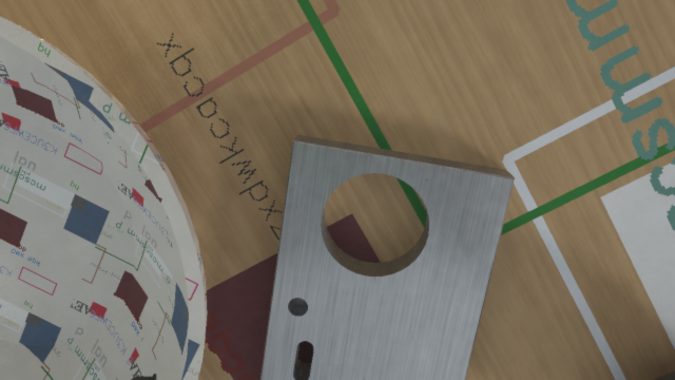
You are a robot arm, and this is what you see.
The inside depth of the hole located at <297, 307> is 0.7 cm.
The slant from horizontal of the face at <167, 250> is 48 degrees.
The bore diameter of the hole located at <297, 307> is 0.7 cm.
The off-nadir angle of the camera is 15 degrees.
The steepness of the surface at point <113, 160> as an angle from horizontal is 43 degrees.
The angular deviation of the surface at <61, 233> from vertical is 90 degrees.
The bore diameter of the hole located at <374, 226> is 3.5 cm.
